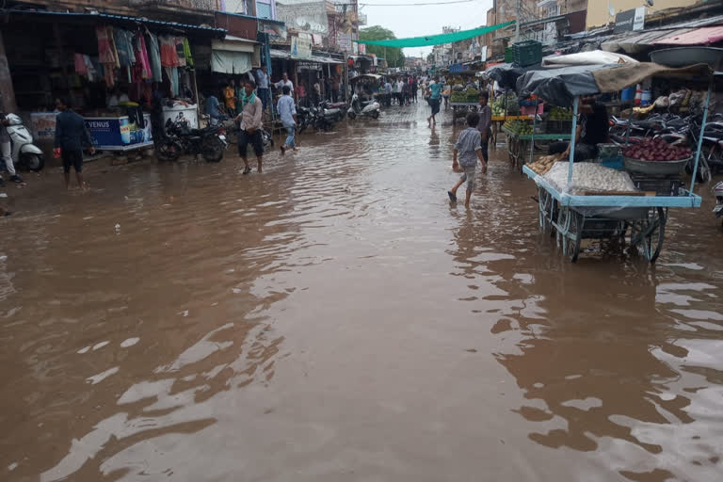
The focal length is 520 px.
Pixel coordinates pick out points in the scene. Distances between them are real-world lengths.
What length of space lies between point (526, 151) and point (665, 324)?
283 inches

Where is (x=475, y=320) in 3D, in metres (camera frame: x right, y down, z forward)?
(0.96, 0.67, 4.38)

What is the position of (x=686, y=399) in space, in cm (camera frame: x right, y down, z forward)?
(202, 99, 323)

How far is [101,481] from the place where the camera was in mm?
2725

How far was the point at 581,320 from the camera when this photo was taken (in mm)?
4309

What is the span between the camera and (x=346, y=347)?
3973 millimetres

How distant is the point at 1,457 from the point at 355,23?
187ft

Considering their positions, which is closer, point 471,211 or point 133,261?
point 133,261

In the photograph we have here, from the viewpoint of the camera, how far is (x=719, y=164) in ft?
33.4

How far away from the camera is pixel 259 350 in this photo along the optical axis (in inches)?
157

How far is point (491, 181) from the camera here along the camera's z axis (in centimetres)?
1030

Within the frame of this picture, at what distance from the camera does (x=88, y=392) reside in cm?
351

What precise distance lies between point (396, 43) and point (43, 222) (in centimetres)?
2891

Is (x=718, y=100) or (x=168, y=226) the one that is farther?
(x=718, y=100)

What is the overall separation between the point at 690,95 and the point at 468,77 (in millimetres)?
24584

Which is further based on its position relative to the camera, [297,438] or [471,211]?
[471,211]

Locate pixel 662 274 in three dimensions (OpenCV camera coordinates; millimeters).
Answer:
(3022, 336, 5223)

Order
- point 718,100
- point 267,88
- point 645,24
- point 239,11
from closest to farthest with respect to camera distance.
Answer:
point 718,100 → point 645,24 → point 267,88 → point 239,11

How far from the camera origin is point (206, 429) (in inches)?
122

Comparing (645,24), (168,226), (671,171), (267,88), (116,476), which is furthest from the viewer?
(267,88)

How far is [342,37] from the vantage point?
3058cm

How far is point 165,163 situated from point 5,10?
449cm

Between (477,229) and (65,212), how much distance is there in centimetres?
658
